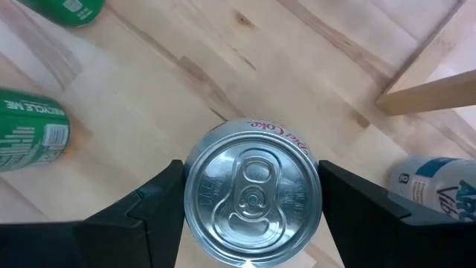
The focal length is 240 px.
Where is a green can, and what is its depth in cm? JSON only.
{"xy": [35, 127], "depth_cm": 17.8}
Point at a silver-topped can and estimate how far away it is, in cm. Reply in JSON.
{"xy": [253, 197], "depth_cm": 9.6}
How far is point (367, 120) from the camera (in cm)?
22.5
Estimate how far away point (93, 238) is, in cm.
4.2
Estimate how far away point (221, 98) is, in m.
0.226
